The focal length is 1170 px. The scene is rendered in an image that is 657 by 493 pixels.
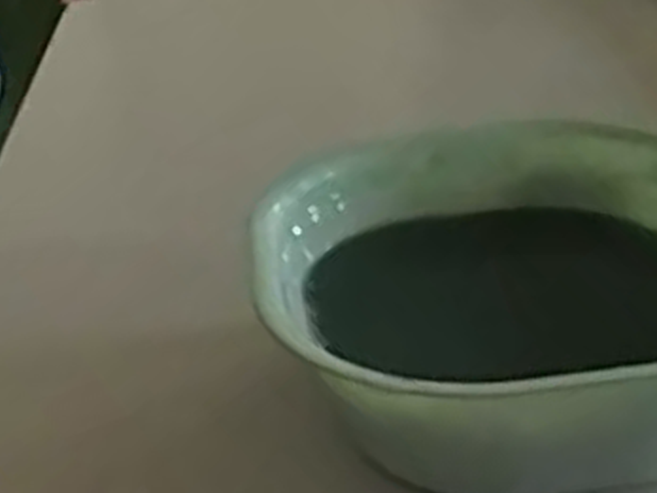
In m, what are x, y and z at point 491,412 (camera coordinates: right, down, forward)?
(0.062, 0.063, 0.455)

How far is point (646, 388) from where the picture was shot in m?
0.441

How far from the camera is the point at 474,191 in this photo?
0.602 metres

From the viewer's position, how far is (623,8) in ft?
3.717

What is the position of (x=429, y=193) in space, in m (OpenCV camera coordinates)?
(0.053, -0.028, 0.616)

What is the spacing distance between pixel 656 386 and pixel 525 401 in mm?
47

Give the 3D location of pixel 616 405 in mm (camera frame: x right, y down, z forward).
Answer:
(108, 59, 453)

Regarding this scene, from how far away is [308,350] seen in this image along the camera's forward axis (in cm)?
46.7

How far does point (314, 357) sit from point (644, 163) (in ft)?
0.783

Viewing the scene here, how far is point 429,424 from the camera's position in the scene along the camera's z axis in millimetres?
462

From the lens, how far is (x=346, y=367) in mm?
461

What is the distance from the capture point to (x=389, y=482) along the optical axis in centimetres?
50.9

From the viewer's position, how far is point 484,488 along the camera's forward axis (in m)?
0.501

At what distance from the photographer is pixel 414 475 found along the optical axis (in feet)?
1.665
